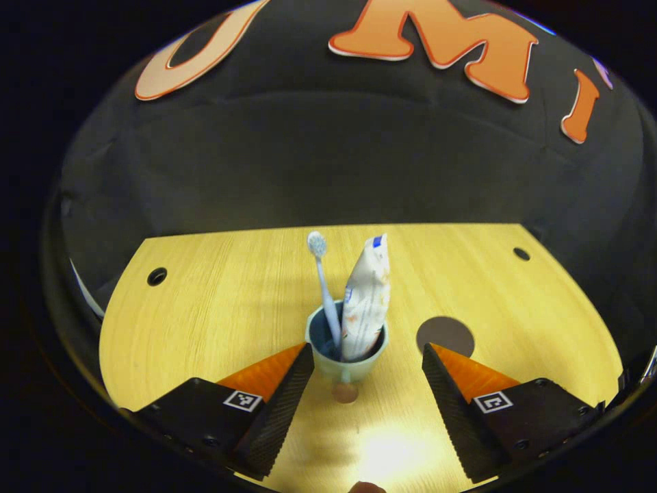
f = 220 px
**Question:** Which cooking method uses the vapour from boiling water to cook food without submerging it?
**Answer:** Steaming

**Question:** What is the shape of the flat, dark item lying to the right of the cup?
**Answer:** The flat, dark item is round.

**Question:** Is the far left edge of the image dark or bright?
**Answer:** Dark

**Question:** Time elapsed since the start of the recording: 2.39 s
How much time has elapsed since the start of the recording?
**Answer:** The time elapsed since the start of the recording is 2.39 seconds.

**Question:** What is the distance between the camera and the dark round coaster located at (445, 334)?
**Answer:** 268 mm

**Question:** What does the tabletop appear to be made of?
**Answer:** The tabletop appears to be made of light-coloured wood.

